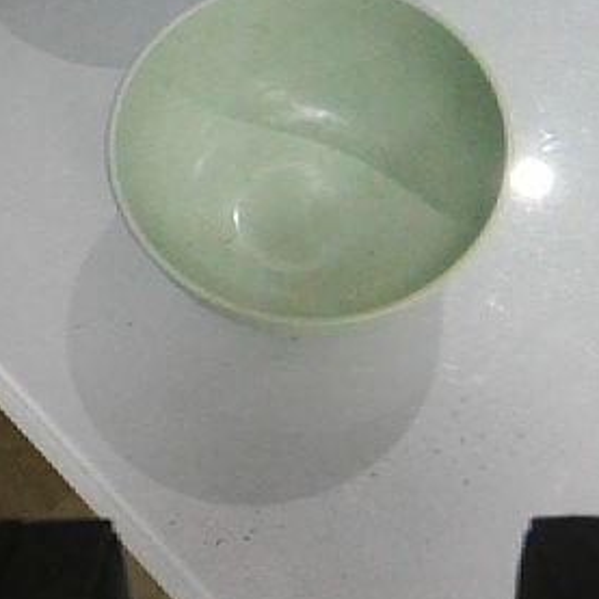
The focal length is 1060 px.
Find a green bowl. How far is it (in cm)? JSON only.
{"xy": [308, 132], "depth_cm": 39.9}
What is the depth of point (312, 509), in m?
0.36
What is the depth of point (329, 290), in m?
0.38
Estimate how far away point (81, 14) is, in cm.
44.1
